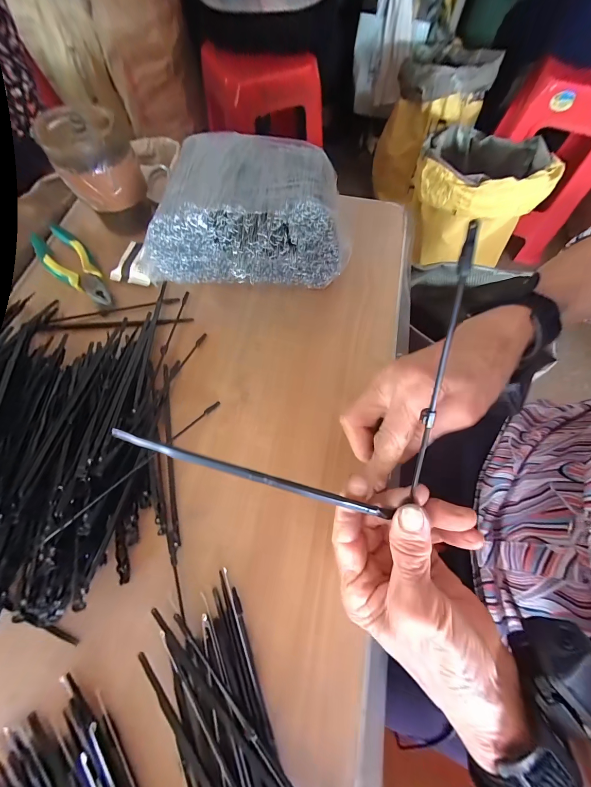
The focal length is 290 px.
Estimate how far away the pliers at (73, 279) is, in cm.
36.3
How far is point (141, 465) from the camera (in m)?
0.261
